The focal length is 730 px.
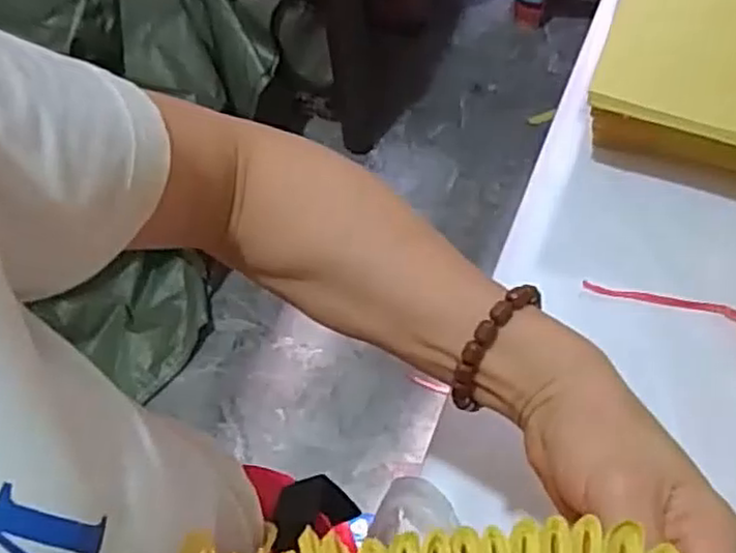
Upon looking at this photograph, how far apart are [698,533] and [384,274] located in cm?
15.1

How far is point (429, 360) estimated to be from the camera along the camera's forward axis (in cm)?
30.4

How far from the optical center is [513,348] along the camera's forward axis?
0.919ft

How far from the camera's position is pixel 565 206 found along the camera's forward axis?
593mm

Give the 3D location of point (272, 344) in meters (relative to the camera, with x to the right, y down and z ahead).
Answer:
(-0.186, 0.139, 1.473)

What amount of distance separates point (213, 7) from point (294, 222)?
1.24 meters

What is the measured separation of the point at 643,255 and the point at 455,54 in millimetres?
1273

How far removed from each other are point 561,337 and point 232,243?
153 mm

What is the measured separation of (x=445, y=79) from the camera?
1762 millimetres

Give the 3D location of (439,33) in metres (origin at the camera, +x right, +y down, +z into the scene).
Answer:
(0.174, -0.568, 1.736)

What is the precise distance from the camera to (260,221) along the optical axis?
331mm

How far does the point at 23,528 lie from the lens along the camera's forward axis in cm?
18.1

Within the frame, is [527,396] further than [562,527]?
Yes

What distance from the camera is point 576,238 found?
0.60 m

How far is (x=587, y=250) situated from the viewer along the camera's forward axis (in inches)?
23.62

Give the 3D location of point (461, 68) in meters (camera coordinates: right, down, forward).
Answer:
(0.227, -0.490, 1.744)

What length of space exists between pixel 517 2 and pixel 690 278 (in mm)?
1408

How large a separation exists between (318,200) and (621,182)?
32.7 centimetres

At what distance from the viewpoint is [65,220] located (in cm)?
25.1
